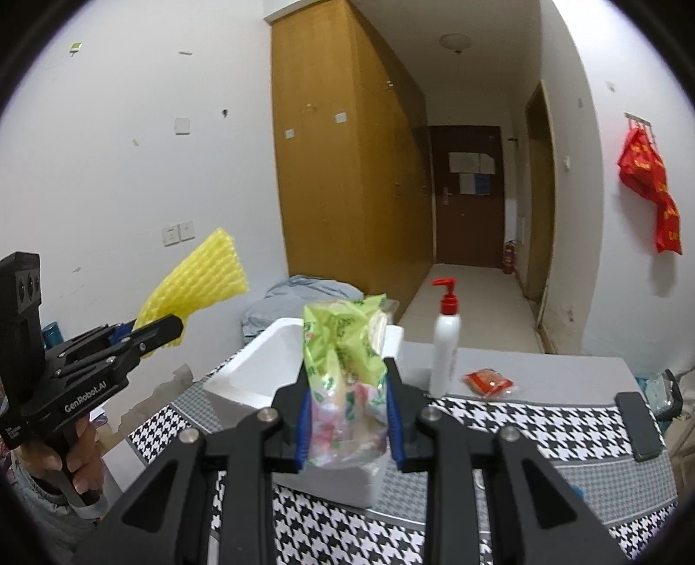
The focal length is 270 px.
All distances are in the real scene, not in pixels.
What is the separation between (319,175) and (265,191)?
0.354 meters

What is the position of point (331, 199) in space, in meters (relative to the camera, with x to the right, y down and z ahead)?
(-0.096, -0.558, 1.471)

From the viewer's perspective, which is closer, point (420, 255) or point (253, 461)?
point (253, 461)

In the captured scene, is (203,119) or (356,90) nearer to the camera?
(203,119)

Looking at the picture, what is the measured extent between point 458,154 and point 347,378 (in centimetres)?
391.2

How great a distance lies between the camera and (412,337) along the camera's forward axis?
2022 mm

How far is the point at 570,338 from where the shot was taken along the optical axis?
1137mm

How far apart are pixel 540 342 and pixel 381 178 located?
172.7cm

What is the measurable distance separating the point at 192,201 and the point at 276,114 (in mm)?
847

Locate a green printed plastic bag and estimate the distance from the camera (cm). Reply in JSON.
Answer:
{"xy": [347, 369], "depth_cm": 10.7}

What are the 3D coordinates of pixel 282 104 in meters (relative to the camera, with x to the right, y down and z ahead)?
(-0.424, -1.225, 1.347)

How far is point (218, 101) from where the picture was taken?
1.024 meters

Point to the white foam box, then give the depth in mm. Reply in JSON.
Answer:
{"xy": [256, 373], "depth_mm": 301}

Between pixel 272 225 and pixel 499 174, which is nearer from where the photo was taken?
pixel 272 225

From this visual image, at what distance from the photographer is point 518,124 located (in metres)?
2.155

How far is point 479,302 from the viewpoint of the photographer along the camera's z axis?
247.7 cm

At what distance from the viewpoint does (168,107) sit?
2.582 ft

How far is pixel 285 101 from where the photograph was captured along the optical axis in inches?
52.25

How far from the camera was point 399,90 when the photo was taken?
6.206 feet
